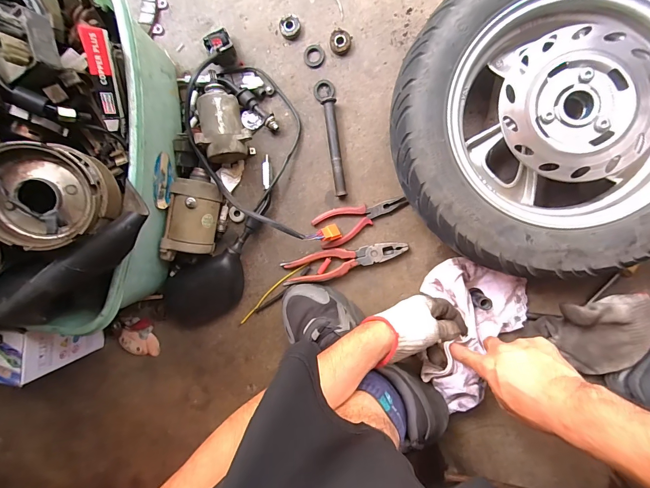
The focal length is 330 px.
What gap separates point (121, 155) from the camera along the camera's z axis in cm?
37.1

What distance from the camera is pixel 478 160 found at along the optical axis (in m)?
0.433

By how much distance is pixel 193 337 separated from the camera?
1.825 feet

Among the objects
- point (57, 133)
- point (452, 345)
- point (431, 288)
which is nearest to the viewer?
point (57, 133)

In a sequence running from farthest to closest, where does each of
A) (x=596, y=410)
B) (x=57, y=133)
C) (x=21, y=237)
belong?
1. (x=57, y=133)
2. (x=21, y=237)
3. (x=596, y=410)

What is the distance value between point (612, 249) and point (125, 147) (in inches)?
22.63

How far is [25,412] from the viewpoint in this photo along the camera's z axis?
23.03 inches

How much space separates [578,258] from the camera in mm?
383

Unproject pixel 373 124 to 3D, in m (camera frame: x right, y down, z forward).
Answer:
(0.073, -0.181, 0.496)

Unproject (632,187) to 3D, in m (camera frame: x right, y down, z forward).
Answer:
(0.361, -0.066, 0.386)

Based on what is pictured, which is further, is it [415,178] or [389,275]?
[389,275]

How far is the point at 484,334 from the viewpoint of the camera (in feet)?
1.509

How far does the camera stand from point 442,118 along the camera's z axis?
15.56 inches

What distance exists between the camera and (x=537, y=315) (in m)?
0.480

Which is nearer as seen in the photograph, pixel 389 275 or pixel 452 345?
pixel 452 345

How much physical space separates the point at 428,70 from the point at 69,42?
0.415 m

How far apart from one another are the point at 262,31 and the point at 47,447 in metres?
0.803

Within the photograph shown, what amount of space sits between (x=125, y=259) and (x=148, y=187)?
96mm

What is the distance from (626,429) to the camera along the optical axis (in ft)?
0.849

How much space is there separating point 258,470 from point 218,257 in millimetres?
391

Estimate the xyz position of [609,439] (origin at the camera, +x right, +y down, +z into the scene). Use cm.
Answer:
(22.9, 15.7, 26.3)

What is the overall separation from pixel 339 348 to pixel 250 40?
0.478m

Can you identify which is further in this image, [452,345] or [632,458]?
[452,345]
